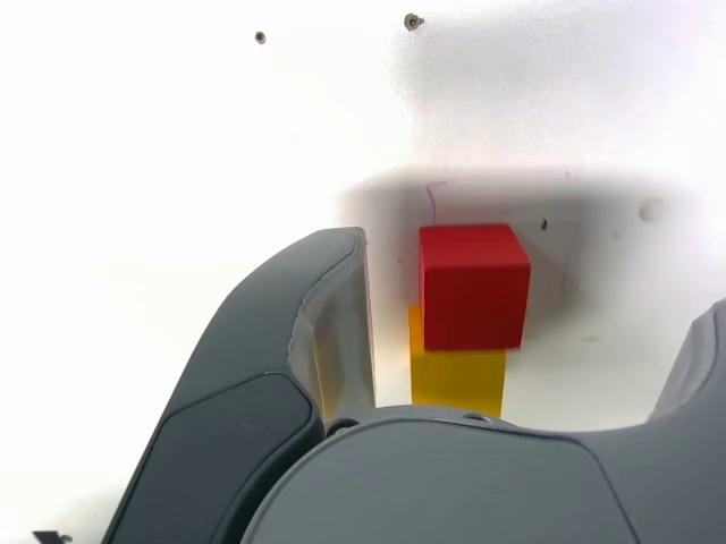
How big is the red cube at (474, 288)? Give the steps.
True size: about 5.4 cm
Opposite edges: (474, 224), (474, 349)
Size in pixels = 349 - 224 = 125 px
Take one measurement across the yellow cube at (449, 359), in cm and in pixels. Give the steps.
True size: about 4.3 cm
Opposite edges: (409, 353), (505, 368)
Size in pixels = sqrt((505 - 409)^2 + (368 - 353)^2) = 97 px
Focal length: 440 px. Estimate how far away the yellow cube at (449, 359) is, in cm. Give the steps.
Depth = focal length * true size / size in pixels = 440 * 4.3 / 97 = 19.5 cm
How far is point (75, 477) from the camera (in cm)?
30.1
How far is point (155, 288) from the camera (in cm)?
22.6
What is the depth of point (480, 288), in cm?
17.0
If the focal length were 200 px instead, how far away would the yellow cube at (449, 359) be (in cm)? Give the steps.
Depth = focal length * true size / size in pixels = 200 * 4.3 / 97 = 8.9 cm
